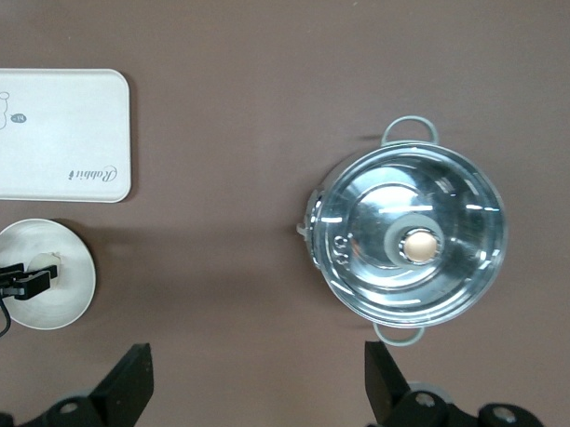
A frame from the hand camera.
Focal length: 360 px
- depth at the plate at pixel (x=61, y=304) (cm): 64.2
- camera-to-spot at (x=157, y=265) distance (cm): 62.8
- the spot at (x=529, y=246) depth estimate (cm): 58.3
